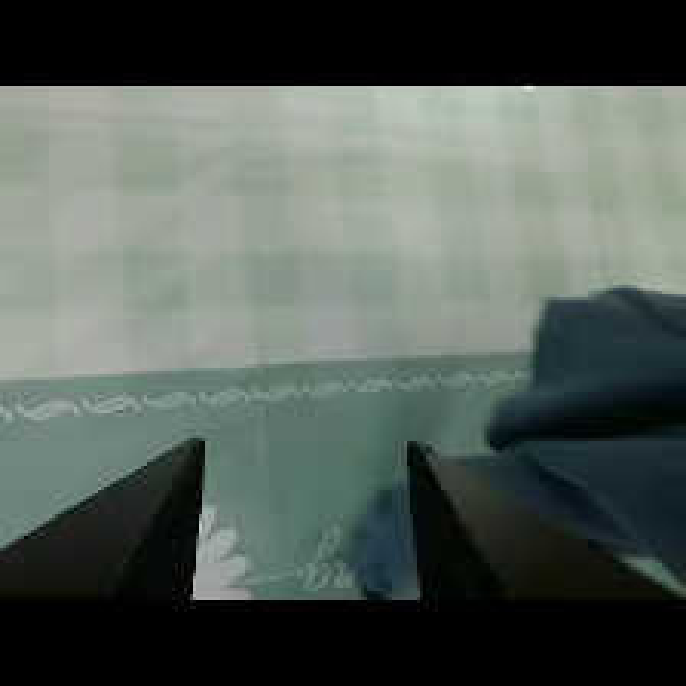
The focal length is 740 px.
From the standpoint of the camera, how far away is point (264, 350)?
0.474 metres

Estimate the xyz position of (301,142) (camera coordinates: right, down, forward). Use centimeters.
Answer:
(-1.3, -15.0, 51.9)

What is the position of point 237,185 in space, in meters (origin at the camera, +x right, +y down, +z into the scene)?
(-0.055, -0.113, 0.491)

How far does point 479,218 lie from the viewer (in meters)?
0.568

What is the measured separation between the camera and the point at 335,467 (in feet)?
1.564

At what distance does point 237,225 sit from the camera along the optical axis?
48.5cm

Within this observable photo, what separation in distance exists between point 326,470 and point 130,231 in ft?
0.638

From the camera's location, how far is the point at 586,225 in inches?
24.10

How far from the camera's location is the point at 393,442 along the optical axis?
1.634 feet

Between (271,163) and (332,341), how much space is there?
13.0 cm

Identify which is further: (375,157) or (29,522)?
(375,157)

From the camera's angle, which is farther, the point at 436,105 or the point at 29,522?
the point at 436,105

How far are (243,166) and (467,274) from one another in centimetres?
18.4

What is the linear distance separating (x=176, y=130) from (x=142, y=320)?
0.132 meters

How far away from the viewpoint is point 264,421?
1.522ft

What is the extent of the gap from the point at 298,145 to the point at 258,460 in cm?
22.3

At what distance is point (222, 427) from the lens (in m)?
0.452

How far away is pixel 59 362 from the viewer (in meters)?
0.421

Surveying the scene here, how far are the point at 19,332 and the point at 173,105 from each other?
182 mm

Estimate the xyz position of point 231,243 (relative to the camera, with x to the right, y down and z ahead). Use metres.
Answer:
(-0.058, -0.073, 0.481)

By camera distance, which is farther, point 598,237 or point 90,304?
point 598,237
